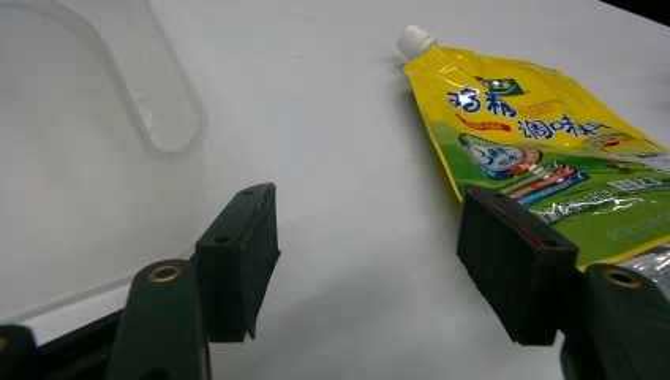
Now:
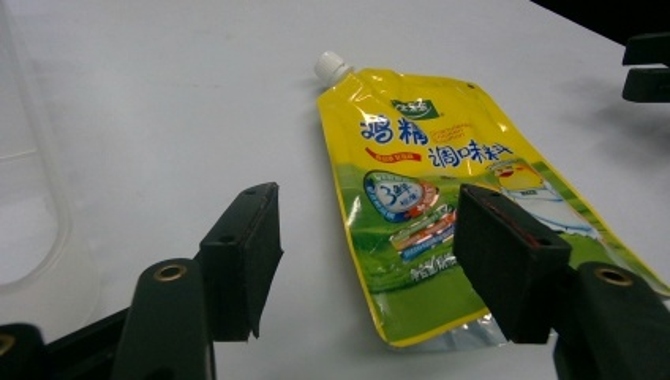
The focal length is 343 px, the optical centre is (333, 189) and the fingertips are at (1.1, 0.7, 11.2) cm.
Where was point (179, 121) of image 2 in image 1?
[266, 83]
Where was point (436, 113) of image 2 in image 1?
[521, 90]
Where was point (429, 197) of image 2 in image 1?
[531, 157]
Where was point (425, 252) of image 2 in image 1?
[543, 200]
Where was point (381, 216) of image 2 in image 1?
[482, 172]
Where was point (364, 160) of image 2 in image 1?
[456, 123]
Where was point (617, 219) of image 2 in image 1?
out of view
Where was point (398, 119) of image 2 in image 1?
[485, 91]
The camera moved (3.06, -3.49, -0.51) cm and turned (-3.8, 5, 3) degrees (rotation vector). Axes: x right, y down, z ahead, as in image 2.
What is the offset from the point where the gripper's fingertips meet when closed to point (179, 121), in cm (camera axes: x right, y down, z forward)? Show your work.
Same point in image 1: (266, 83)
Lens distortion: small
Corrected for the turn = (266, 83) rotated by (3.8, -5, -3) degrees = (226, 59)
Parallax in y = 59 - 121 = -62 px
Pixels from centre = 59 - 189 = -130 px
Depth = (focal length · move down - pixels from centre · move ahead) / parallax = (343 · (-3.49) - (-130) · (-0.51)) / (-62) = (-1197.07 - 66.3) / (-62) = -1263.37 / (-62) = 20.4 cm
Right of the camera = (x - centre x) · depth / focal length = (179 - 333) · 20.4 / 343 = -9.2 cm
Down from the camera = (y - centre y) · depth / focal length = (121 - 189) · 20.4 / 343 = -4.0 cm
Offset = (right, down, depth) - fingertips = (-9.2, -4.0, 20.4) - (1.1, 0.7, 11.2) = (-10.3, -4.7, 9.2) cm
Between the fingers? no
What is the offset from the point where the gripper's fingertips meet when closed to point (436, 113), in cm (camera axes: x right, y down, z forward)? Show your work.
Same point in image 1: (521, 90)
Lens distortion: small
Corrected for the turn = (521, 90) rotated by (3.8, -5, -3) degrees = (482, 61)
Parallax in y = 61 - 113 = -52 px
Pixels from centre = 61 - 189 = -128 px
Depth = (focal length · move down - pixels from centre · move ahead) / parallax = (343 · (-3.49) - (-128) · (-0.51)) / (-52) = (-1197.07 - 65.28) / (-52) = -1262.35 / (-52) = 24.3 cm
Right of the camera = (x - centre x) · depth / focal length = (436 - 333) · 24.3 / 343 = 7.3 cm
Down from the camera = (y - centre y) · depth / focal length = (113 - 189) · 24.3 / 343 = -5.4 cm
Offset = (right, down, depth) - fingertips = (7.3, -5.4, 24.3) - (1.1, 0.7, 11.2) = (6.2, -6.1, 13.1) cm
Between the fingers? no
